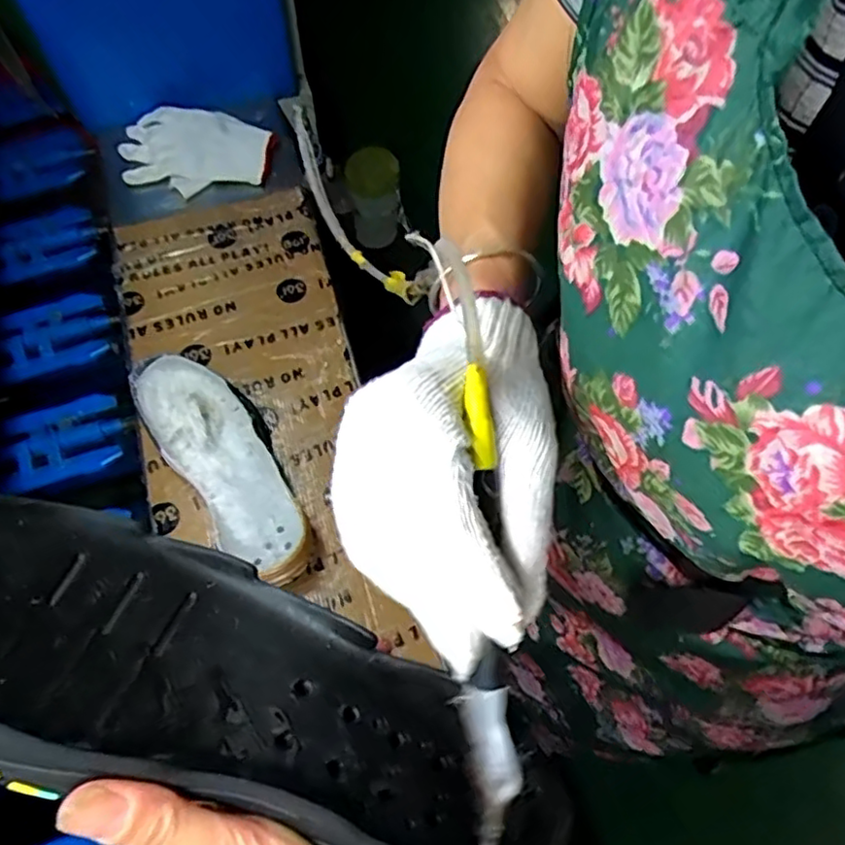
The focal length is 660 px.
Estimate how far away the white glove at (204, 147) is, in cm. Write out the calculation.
Edges: (119, 144), (265, 171)
Real span ≈ 19.5 cm
Span in the image = √((265 − 119)² + (171 − 144)²) = 148 px
Distance = focal length × real span / span in the image = 660 × 19.5 / 148 = 87.0 cm
